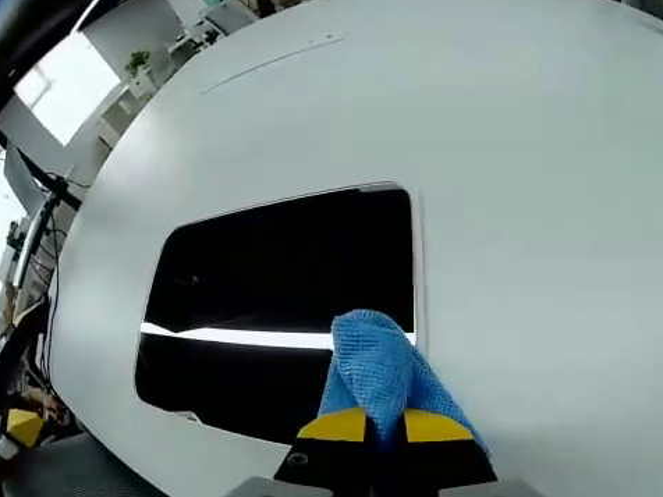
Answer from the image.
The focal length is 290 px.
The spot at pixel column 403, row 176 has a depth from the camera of 19.5 centimetres.
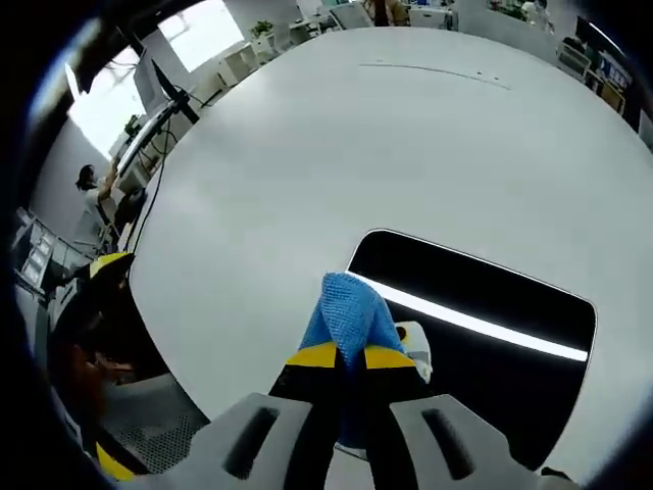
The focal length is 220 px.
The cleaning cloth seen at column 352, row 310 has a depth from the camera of 10.6 centimetres.
